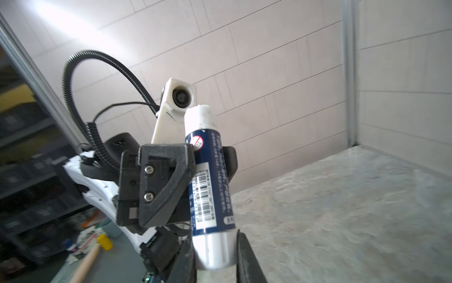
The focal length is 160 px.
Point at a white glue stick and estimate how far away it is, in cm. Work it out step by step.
Pixel: (211, 205)
Endpoints: (204, 105), (217, 268)
Apparent size = √((217 − 204)² + (268 − 105)²) = 164 px
Physical size ≈ 8.9 cm
Distance from the camera = focal length × physical size ÷ apparent size = 160 × 8.9 ÷ 164 = 8.7 cm
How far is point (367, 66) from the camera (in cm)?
54.5
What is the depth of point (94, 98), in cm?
57.8
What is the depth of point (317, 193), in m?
0.52
